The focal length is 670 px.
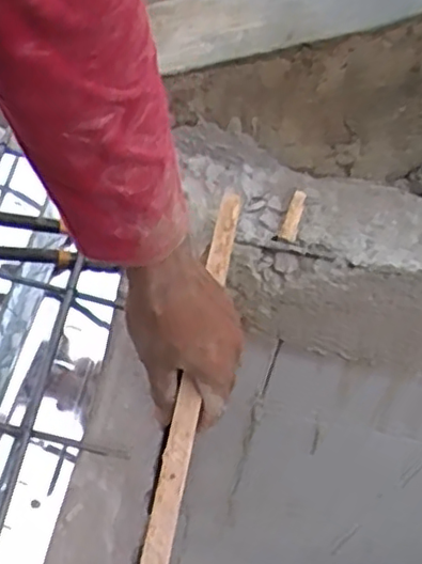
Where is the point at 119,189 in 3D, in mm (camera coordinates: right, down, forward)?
(-55, -54, 401)

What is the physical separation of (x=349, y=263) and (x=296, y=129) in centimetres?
14.2

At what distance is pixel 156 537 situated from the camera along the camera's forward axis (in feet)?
1.48

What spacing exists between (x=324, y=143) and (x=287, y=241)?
10.4 cm

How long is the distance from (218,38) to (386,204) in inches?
9.44

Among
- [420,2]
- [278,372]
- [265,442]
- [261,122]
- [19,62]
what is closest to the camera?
[19,62]

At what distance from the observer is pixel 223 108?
68.1 centimetres

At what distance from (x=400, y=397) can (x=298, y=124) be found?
0.38 metres

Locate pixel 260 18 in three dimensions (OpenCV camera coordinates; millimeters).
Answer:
(44, -240, 643)

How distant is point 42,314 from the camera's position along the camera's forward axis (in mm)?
613

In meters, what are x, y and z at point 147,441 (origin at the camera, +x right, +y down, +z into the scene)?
(-0.053, 0.136, 0.556)

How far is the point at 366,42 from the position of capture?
0.60 metres

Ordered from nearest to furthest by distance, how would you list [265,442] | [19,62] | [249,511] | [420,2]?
[19,62], [420,2], [265,442], [249,511]

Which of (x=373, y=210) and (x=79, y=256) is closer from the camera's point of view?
(x=79, y=256)

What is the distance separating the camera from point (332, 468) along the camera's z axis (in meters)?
1.07

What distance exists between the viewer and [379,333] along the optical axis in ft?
2.46

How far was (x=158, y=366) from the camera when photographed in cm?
50.1

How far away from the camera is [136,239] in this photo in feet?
1.40

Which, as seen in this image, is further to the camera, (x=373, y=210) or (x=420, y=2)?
(x=373, y=210)

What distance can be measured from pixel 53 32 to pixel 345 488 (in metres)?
0.99

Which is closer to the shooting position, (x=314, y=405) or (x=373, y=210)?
(x=373, y=210)

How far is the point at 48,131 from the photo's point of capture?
0.36 meters

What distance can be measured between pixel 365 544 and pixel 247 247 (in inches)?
35.98
